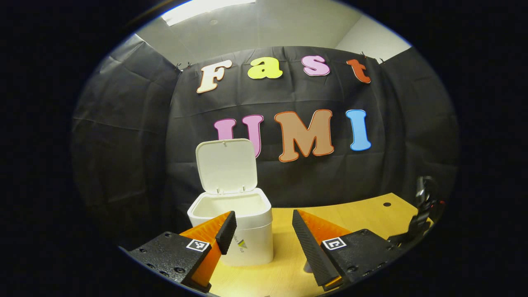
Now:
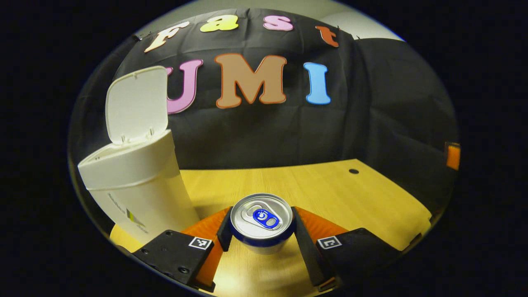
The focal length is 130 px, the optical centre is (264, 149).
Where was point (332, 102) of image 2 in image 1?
[372, 146]
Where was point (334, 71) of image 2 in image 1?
[371, 113]
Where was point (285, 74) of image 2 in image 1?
[332, 127]
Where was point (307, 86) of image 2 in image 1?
[350, 135]
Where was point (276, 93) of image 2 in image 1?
[326, 146]
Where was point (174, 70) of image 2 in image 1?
[237, 122]
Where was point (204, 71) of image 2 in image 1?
[264, 126]
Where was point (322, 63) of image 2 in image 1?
[361, 108]
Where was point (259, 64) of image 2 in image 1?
[311, 120]
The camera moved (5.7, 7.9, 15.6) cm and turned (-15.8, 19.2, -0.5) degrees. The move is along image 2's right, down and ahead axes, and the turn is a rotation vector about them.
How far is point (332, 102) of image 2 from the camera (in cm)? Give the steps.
Match in image 1: (372, 146)
Lens distortion: too large to triangulate
Depth ≈ 56.8 cm
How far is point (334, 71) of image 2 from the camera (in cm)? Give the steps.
Match in image 1: (371, 113)
Lens distortion: too large to triangulate
Depth ≈ 49.6 cm
